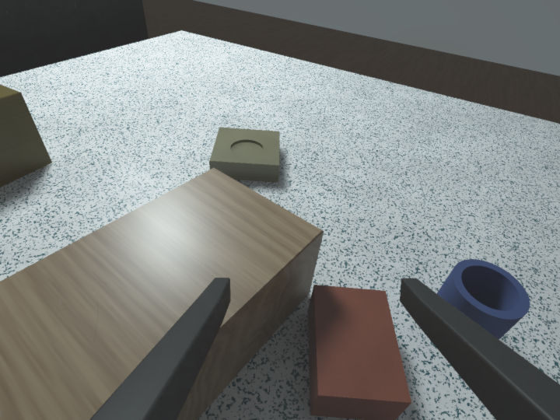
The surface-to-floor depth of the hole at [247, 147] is 0.3cm.
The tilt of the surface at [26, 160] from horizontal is 90°.
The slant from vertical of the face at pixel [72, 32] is 0°.
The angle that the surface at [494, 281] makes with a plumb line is 0°.
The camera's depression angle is 41°.
